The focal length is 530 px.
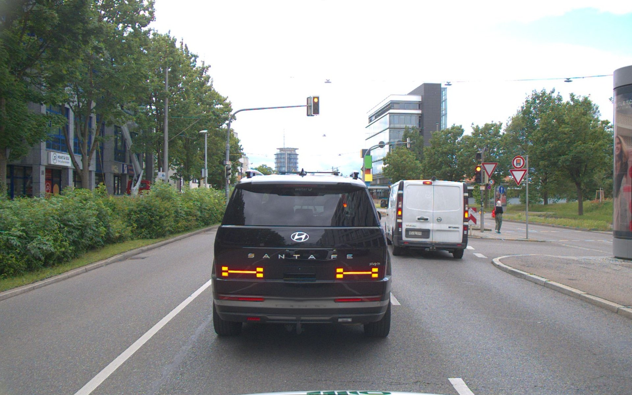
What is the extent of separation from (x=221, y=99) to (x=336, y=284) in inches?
2139

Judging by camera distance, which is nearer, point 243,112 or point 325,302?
point 325,302

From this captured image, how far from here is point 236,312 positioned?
15.7 feet

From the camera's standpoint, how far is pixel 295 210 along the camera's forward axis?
22.4 feet

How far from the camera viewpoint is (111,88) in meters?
25.8

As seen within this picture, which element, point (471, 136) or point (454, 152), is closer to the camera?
point (471, 136)

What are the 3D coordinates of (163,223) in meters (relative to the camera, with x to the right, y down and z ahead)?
(-5.31, 0.94, 17.94)

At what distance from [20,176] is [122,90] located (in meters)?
15.0

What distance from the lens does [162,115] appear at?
141 feet

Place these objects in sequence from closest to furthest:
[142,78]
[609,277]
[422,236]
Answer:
1. [609,277]
2. [422,236]
3. [142,78]

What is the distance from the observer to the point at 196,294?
828 centimetres

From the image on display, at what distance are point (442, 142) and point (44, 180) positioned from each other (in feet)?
156

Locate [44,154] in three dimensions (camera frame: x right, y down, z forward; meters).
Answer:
(-16.23, -2.22, 31.25)

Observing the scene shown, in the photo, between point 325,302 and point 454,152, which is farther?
point 454,152

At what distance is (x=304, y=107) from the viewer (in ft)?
92.5

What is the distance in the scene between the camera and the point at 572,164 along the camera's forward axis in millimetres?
43633

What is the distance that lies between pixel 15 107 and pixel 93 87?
8467mm

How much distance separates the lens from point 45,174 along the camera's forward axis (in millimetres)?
31265

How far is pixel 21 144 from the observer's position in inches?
778

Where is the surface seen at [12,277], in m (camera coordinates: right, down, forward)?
(-5.68, 1.46, 9.77)

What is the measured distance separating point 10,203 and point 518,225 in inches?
1151

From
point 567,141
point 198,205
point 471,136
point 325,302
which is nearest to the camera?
point 325,302

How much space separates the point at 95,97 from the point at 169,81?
22883 mm
